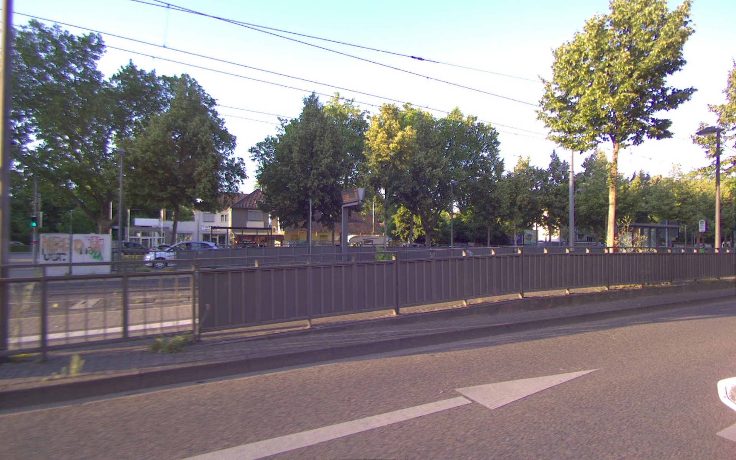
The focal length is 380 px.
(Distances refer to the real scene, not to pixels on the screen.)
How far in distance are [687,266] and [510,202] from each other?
13682 millimetres

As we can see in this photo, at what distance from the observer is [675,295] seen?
8.77 m

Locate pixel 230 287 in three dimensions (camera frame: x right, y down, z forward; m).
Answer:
(-1.75, 0.66, 4.71)

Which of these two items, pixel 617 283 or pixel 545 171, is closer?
pixel 617 283

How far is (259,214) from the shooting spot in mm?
54875

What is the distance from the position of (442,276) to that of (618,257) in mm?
5376

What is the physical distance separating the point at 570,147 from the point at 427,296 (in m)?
7.08

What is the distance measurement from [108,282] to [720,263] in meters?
18.1

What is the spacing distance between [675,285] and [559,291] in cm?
475

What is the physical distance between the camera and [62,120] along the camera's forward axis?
25.6 metres

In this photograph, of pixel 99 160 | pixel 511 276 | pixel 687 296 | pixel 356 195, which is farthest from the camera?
pixel 99 160

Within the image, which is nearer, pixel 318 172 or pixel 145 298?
pixel 145 298

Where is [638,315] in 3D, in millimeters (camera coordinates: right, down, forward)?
(5090, 1513, 7164)

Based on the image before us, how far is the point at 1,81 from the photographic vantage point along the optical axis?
381 centimetres

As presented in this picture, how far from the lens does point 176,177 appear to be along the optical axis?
26116 millimetres

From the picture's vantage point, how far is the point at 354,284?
219 inches

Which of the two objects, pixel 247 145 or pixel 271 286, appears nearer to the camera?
pixel 271 286

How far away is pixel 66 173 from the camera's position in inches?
1029

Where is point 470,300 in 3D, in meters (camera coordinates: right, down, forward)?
(1.75, 1.14, 6.61)

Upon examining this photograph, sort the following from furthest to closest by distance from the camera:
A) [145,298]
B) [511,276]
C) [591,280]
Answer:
[591,280] > [145,298] > [511,276]

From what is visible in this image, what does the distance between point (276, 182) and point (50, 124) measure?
14609 mm

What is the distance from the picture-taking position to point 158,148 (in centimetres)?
2530

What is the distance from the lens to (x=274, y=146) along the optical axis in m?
29.9
